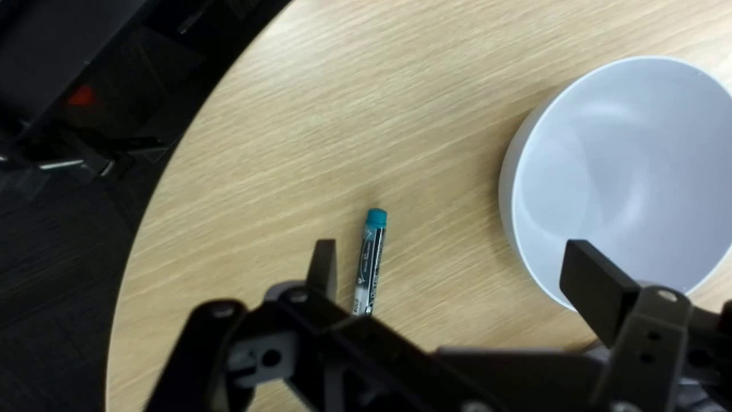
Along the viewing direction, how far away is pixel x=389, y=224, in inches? ~12.2 inches
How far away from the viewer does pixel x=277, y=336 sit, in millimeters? ~112 millimeters
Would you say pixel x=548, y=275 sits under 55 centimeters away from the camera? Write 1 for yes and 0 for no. 1
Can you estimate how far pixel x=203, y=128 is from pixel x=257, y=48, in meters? ~0.062 meters
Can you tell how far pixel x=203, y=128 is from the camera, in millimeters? ~274 millimeters
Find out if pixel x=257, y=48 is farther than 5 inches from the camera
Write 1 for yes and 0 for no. 1
